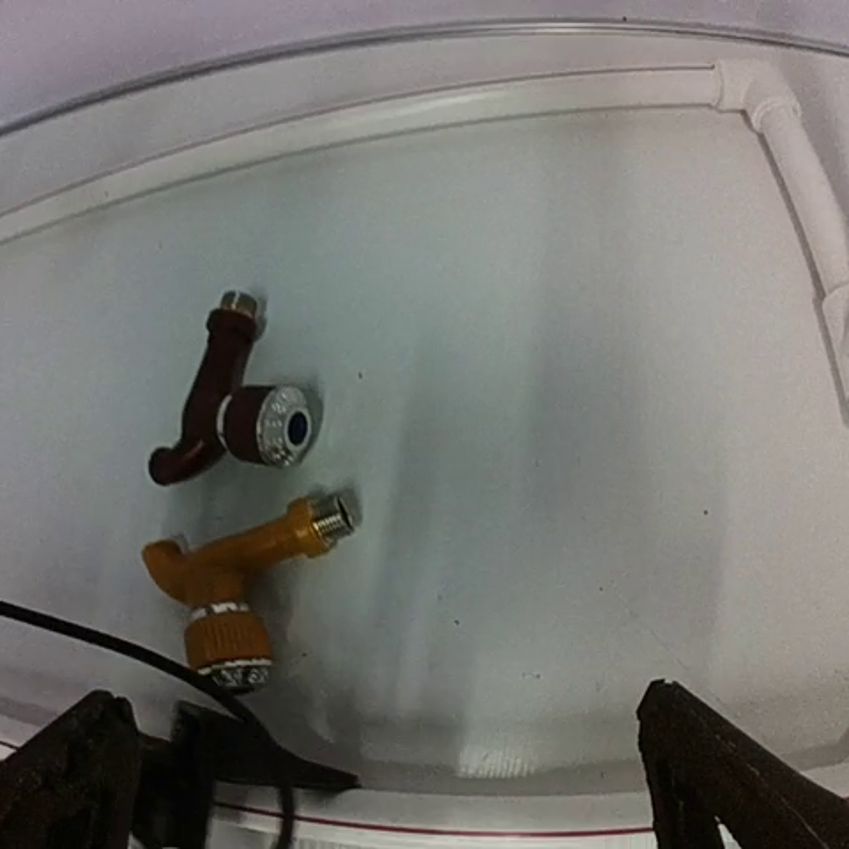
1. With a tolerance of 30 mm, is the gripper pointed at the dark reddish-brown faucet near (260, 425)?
no
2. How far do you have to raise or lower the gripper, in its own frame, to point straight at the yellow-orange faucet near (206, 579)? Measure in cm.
down 9.9
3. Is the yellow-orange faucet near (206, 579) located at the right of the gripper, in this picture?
no
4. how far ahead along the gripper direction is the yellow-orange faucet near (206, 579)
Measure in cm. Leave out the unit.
15.2
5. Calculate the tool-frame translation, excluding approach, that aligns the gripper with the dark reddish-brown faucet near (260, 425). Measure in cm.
left 5.7, down 3.3
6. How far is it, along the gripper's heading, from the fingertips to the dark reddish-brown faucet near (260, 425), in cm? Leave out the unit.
18.2
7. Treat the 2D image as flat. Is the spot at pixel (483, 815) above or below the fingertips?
below
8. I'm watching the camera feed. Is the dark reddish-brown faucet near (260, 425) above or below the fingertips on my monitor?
above
